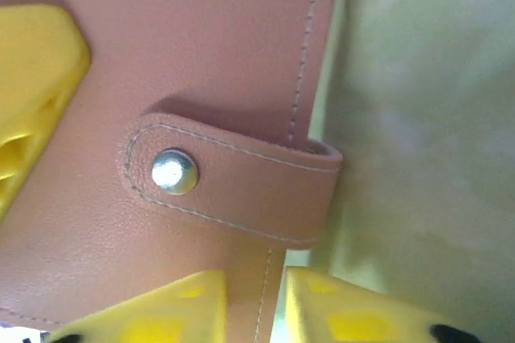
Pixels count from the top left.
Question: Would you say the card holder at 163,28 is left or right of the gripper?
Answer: left

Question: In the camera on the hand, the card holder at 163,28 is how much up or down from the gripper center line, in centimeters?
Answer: up 5.7

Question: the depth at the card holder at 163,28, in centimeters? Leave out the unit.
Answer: 8.1

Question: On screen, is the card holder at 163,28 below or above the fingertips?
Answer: above

